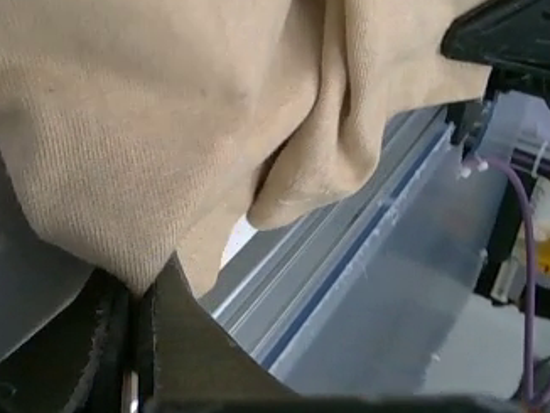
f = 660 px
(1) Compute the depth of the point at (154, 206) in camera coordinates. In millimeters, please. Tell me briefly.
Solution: From where the picture was taken, the point at (154, 206) is about 122 millimeters away.
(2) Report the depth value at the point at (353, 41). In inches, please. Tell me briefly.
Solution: The point at (353, 41) appears at a camera distance of 6.4 inches.
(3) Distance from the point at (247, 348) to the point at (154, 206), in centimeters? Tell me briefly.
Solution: Taking depth into account, the point at (154, 206) and the point at (247, 348) are 14.6 centimeters apart.
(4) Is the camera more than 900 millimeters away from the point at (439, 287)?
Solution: no
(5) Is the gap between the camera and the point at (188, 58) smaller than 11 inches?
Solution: yes
